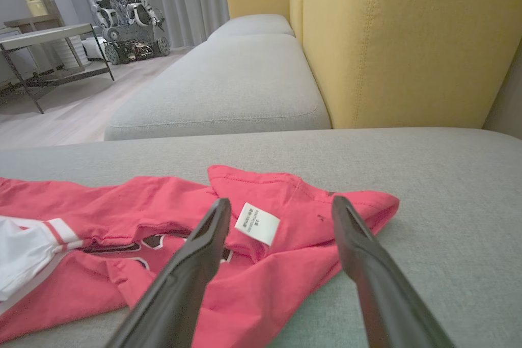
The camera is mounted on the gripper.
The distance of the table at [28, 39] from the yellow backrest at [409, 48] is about 87.1in.
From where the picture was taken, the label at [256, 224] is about 7.8in away.
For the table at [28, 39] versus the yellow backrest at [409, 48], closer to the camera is the yellow backrest.
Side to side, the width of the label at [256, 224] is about 1.2in.
